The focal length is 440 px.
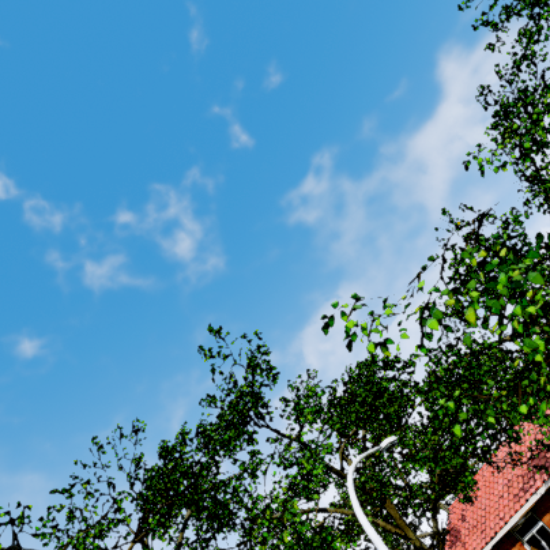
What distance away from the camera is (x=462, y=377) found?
11.9 m

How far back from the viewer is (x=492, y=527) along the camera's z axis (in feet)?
86.4

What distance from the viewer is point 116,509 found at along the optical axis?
10.3 meters

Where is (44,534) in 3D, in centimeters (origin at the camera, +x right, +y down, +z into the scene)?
(-507, 561, 952)

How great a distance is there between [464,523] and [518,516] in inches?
259

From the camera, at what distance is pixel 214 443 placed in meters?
13.6

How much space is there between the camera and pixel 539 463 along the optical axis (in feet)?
80.5

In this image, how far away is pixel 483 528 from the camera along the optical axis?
27297mm

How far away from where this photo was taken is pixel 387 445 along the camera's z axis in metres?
11.8

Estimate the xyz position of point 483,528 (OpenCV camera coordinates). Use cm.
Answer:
(1191, 1460, 2730)

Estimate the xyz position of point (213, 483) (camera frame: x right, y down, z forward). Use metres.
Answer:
(-2.10, 6.72, 14.48)

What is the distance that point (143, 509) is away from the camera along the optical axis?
15012 mm

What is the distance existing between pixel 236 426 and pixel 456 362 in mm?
6725

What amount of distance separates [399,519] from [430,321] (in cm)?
1884

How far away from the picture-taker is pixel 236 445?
15.0 m
